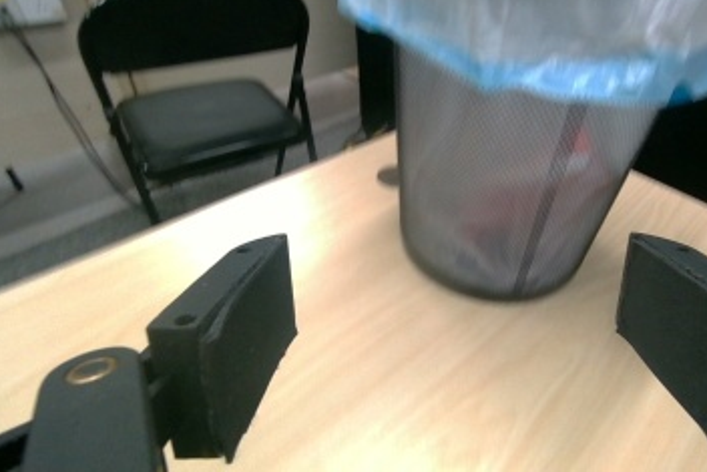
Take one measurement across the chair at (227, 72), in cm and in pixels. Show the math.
Real span ≈ 46.3 cm
Edge pixels: (107, 119), (306, 42)
Apparent span = √((306 - 107)² + (119 - 42)²) = 213 px
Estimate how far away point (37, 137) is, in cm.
127.3
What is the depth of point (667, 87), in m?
0.21
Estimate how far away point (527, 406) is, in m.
0.32
